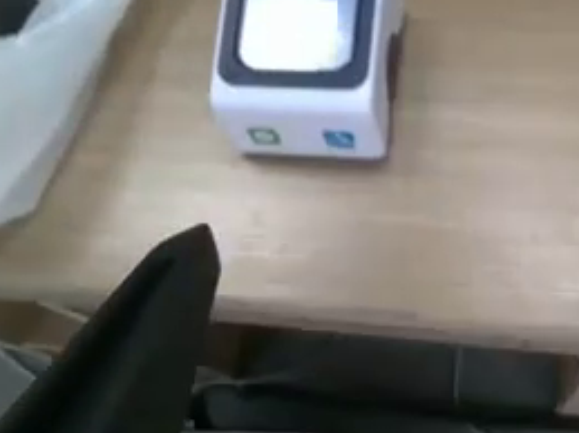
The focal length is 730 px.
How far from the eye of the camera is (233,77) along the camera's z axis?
0.424 meters

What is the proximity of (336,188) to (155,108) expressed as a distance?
13.4cm

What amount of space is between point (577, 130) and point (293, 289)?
7.66 inches

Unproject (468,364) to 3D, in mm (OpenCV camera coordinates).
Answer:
(275, 231, 1097)

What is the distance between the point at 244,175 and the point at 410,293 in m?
0.129

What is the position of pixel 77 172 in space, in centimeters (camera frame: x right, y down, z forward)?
(-13.0, -2.6, 49.8)

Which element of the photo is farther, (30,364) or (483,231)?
(30,364)

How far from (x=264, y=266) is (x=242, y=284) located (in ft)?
0.054

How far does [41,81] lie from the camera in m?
0.464

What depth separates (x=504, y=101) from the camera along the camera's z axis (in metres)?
0.442

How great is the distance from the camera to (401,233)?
1.400 ft

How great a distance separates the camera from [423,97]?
45.6 cm

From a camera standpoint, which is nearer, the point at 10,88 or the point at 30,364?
the point at 10,88

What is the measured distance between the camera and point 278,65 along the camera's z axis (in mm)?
419

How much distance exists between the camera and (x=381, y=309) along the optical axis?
41.3 centimetres

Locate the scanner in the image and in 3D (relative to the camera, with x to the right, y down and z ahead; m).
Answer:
[307, 47], at (0.011, -0.092, 0.417)

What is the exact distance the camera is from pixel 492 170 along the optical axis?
0.427m

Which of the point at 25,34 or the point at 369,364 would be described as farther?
the point at 369,364
